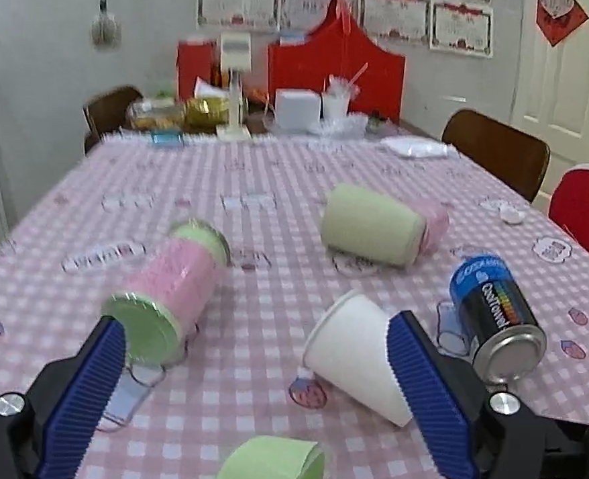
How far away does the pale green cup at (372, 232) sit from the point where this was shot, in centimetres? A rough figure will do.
Approx. 43 centimetres
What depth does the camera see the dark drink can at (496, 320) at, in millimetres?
Approx. 289 millimetres
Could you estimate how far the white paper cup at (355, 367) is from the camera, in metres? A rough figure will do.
Approx. 0.26 metres
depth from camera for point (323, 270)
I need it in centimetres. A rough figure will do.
Approx. 45 centimetres
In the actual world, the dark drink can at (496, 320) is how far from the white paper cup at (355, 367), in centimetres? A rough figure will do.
Approx. 12 centimetres
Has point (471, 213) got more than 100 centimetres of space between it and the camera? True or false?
False
